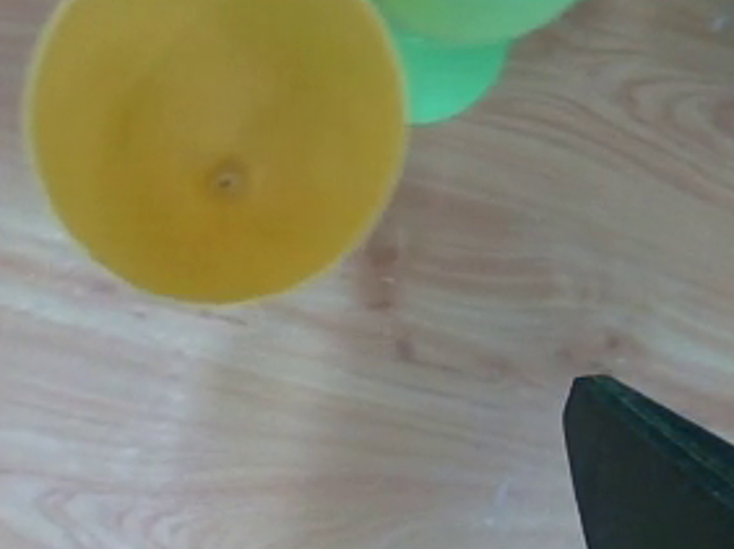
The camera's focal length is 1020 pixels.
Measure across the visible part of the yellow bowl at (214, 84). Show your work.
True size ≈ 8.3 cm
Edge pixels: (36, 175), (394, 56)
Size in pixels = sqrt((394 - 36)^2 + (175 - 56)^2) = 377 px
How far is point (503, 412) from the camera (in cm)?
38.0
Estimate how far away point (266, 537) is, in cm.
37.7
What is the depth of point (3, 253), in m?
0.384
